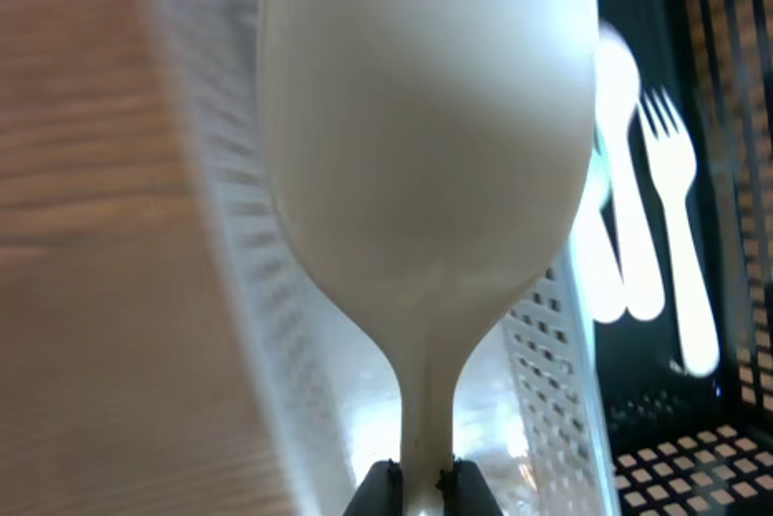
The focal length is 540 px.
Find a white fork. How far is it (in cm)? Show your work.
Pixel: (669, 146)
Edge pixels: (659, 92), (709, 373)
Apparent size = sqrt((709 - 659)^2 + (373 - 92)^2) = 285 px
Real size ≈ 15.9 cm
Depth = focal length * real size / apparent size = 540 * 15.9 / 285 = 30.1 cm
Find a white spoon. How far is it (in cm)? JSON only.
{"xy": [617, 67], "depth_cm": 27.5}
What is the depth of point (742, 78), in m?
0.25
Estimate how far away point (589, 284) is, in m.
0.29
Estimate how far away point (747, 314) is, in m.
0.28
